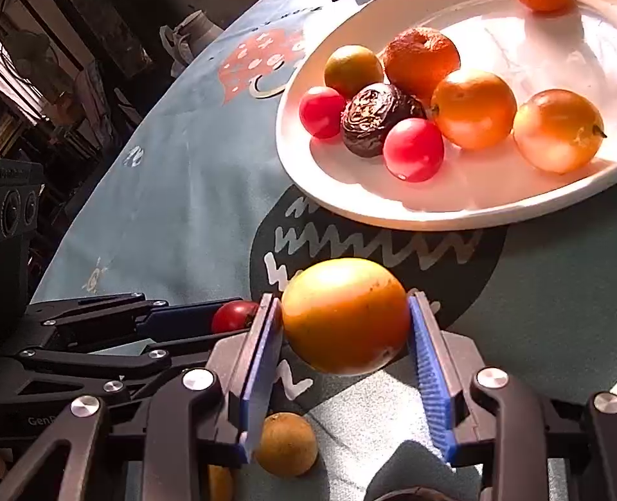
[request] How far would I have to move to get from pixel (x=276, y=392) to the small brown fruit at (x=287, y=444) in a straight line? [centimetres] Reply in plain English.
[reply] About 4.0 centimetres.
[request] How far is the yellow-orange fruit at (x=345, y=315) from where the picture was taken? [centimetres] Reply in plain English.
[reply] It's roughly 10.2 centimetres from the lens.
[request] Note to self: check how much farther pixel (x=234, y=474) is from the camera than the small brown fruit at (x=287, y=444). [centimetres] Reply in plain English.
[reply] Pixel (x=234, y=474) is 2.4 centimetres farther back.
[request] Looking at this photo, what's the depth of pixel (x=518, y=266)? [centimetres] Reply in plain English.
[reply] Estimated at 13.7 centimetres.
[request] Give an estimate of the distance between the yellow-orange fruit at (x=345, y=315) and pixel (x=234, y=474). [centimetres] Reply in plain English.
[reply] I get 11.1 centimetres.
